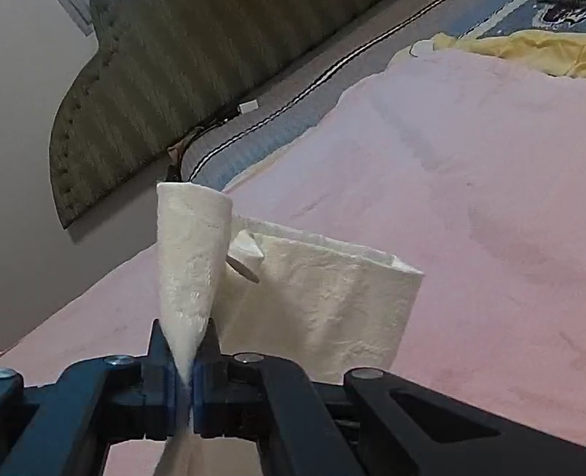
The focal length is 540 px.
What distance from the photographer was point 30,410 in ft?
0.261

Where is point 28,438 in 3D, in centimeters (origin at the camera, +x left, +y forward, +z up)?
(3.4, 6.4, -2.8)

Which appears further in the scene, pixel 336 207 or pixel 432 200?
pixel 336 207

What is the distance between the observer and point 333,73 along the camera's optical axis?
3.660ft

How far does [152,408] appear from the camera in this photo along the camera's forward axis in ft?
0.301

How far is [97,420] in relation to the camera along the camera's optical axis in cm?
8.0

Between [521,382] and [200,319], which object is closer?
[200,319]

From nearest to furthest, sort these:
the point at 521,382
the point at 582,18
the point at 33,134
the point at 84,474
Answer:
the point at 84,474
the point at 521,382
the point at 582,18
the point at 33,134

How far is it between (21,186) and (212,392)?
1509 millimetres

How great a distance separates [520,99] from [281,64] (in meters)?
1.020

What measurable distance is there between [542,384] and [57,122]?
4.487 feet

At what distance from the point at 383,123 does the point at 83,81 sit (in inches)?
38.74

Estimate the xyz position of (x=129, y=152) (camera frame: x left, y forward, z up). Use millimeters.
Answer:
(433, 1397, 228)

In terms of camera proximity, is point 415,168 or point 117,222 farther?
point 117,222

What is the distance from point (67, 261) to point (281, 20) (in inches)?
36.14

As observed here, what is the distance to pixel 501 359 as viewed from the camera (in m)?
0.285

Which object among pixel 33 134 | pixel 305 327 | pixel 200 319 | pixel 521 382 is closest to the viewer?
pixel 200 319

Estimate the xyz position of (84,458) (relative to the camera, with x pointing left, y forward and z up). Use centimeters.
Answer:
(2.7, 6.6, -3.1)

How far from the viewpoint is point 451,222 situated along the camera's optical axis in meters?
0.408

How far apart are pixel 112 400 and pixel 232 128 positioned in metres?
1.161

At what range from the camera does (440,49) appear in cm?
75.8

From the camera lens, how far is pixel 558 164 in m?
0.379

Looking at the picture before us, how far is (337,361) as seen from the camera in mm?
157
